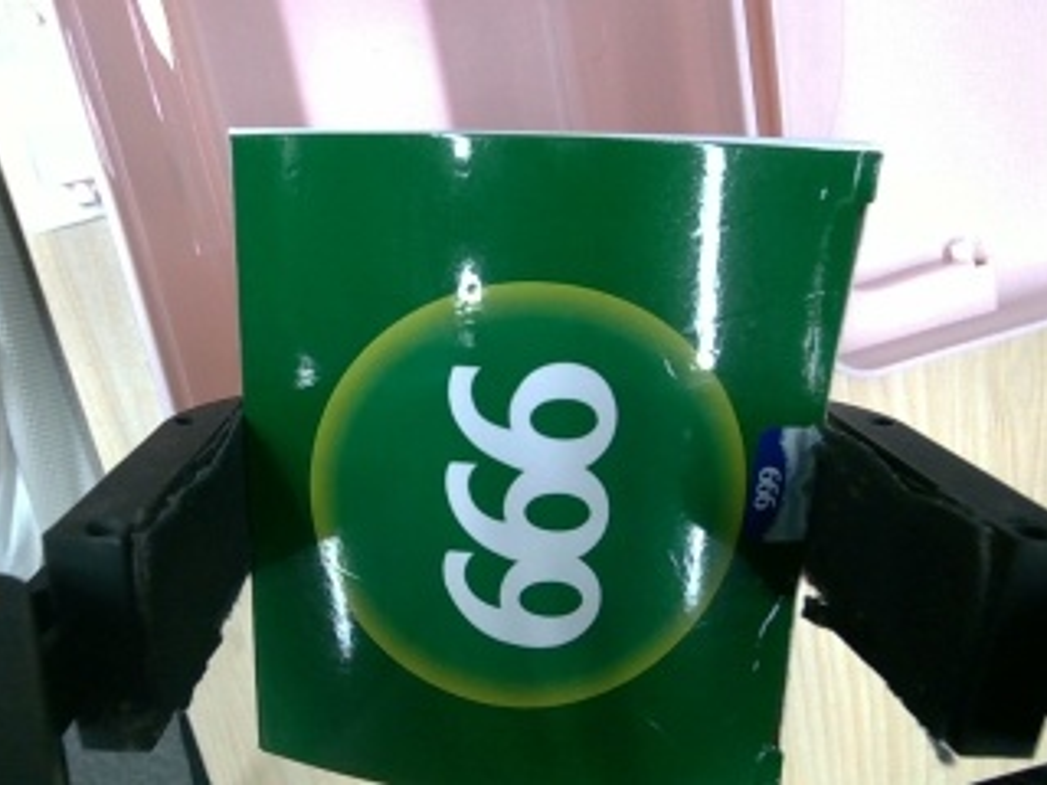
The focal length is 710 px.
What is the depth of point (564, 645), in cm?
9.0
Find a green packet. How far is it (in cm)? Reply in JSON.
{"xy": [541, 305], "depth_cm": 8.0}
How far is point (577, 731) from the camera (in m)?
0.092
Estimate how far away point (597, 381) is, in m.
0.081
